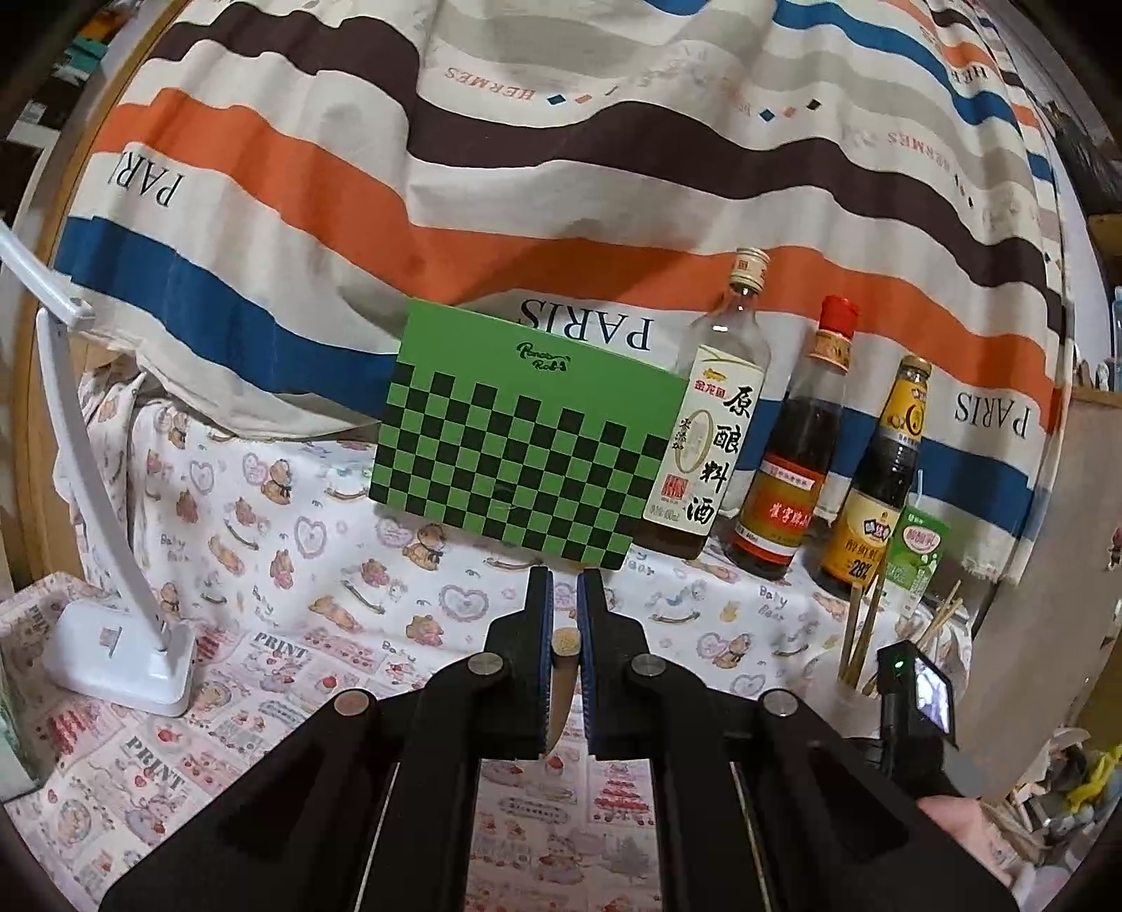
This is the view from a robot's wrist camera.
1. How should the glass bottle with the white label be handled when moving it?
Grip firmly and keep it upright.
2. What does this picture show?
A black gripper holds a wooden stick in front of a green and black checkered box, a row of bottles and a small green carton, with a striped curtain behind them.
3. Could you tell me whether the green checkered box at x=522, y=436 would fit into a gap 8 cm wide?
No
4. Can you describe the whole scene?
A black two-jaw gripper reaches over a surface covered with patterned cloth, holding a light wooden stick between its jaws. Behind it are a green and black checkered box, three bottles and a small green carton, set against a striped curtain printed with the word PARIS. A white desk lamp stands on the left, and a container of wooden sticks and a hand near a small black device are on the right.
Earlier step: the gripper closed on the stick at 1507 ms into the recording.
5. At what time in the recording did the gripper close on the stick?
It closed on the stick at 1507 ms.
